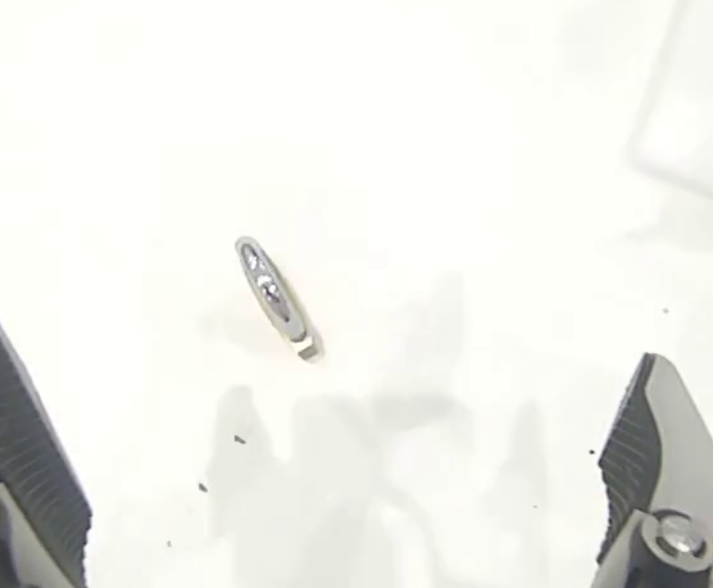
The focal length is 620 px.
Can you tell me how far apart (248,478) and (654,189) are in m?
0.209

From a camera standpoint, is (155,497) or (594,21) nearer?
(155,497)

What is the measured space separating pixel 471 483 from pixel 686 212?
0.146m

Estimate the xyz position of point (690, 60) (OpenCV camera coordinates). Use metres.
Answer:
(0.146, -0.101, 0.270)

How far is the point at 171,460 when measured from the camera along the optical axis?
0.247 metres

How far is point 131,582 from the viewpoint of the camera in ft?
0.781

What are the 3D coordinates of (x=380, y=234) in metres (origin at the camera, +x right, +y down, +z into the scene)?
(0.010, -0.025, 0.263)

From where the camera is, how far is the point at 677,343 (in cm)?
25.1

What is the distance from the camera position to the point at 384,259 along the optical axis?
0.855 ft

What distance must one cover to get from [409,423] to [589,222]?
0.371ft

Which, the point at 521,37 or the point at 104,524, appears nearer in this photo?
the point at 104,524

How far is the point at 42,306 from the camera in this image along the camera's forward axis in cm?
26.0

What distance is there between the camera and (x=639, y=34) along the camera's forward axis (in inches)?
10.80

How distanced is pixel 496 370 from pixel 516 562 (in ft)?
0.253

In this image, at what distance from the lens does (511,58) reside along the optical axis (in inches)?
10.83

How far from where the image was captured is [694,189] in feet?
0.859

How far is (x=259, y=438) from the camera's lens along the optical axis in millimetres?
248

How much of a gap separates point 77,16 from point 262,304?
165 millimetres

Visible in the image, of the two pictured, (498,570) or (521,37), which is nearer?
(498,570)

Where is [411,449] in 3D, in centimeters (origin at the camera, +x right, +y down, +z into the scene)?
(2.2, 6.3, 24.6)

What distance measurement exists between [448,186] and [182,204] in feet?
0.377
